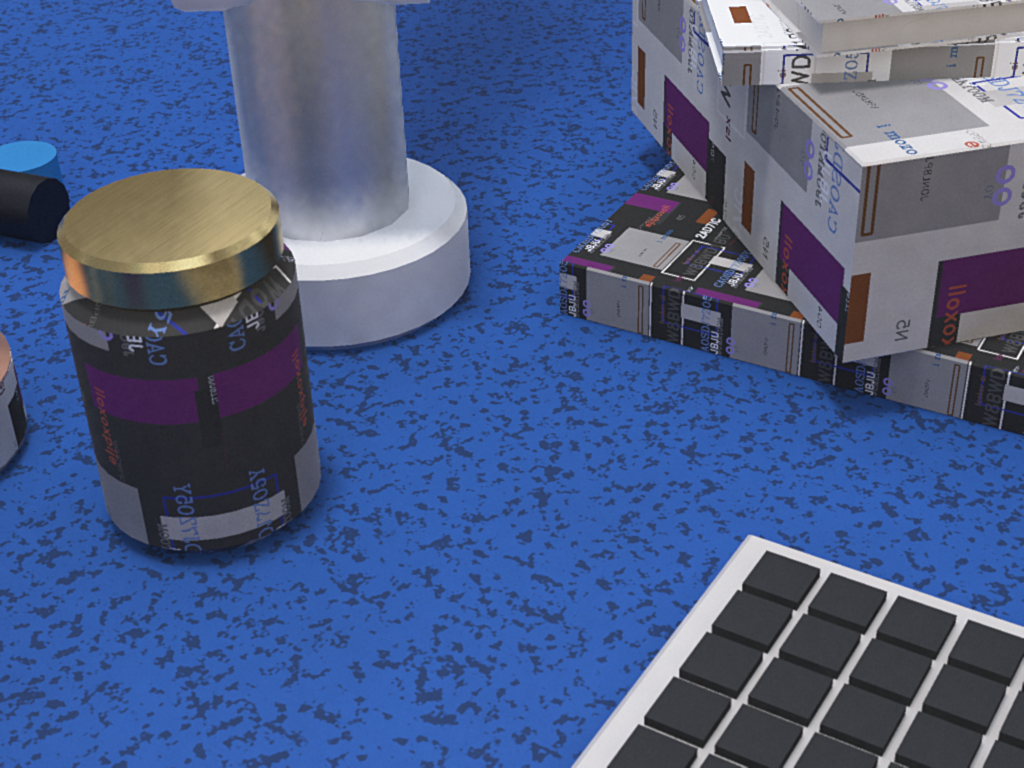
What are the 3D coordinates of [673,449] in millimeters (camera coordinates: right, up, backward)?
(52, -21, -502)

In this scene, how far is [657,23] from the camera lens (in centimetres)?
61.9

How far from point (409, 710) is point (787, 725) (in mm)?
99

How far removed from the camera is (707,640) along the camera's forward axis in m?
0.403

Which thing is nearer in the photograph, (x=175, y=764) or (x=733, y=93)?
(x=175, y=764)

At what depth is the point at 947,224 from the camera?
1.577ft

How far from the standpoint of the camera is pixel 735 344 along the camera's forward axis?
54.2cm

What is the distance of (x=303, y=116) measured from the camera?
52.8cm

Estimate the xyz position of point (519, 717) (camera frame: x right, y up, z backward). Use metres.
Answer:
(0.002, -0.087, -0.405)

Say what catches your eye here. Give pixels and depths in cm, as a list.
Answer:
- jar (190, 357): 42.1 cm

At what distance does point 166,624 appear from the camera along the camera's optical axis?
0.440 meters

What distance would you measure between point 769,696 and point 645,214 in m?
0.250

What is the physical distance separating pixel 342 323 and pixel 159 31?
35.5cm

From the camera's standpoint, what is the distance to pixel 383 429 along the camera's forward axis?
1.695 feet

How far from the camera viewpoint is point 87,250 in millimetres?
417

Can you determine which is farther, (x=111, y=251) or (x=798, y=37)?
(x=798, y=37)

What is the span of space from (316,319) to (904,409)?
0.204 m
